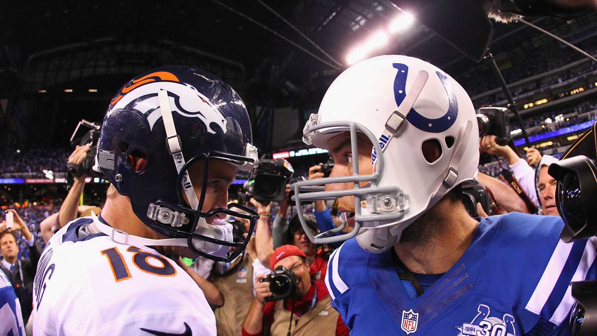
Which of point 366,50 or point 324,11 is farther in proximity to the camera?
point 324,11

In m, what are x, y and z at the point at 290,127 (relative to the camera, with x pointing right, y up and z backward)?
(-0.51, 2.56, -22.05)

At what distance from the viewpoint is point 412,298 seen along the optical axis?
1.30m

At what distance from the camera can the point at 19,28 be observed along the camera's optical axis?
15320mm

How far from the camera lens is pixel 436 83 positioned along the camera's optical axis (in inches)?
51.6

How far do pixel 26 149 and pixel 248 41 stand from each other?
57.4ft

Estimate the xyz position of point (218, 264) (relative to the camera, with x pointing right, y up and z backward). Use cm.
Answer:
(-78, -94, -339)

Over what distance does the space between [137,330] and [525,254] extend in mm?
1202

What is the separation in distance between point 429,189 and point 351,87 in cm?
48

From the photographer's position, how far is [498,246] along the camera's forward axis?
1230 mm

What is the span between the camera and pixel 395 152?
127cm

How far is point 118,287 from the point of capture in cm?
95

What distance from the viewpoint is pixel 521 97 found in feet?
69.3

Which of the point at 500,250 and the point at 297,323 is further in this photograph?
the point at 297,323

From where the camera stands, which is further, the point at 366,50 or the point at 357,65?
the point at 366,50

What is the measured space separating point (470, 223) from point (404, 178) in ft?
1.14

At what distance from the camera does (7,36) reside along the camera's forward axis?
47.7 feet

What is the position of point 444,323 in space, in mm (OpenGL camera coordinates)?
(490, -520, -1169)

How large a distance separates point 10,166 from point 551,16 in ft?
88.0

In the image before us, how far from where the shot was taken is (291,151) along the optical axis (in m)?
23.4

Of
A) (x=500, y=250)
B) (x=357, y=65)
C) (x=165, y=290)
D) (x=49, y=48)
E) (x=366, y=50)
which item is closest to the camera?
(x=165, y=290)

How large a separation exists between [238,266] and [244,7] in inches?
410

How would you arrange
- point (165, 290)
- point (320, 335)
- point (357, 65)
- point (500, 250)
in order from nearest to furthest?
point (165, 290), point (500, 250), point (357, 65), point (320, 335)
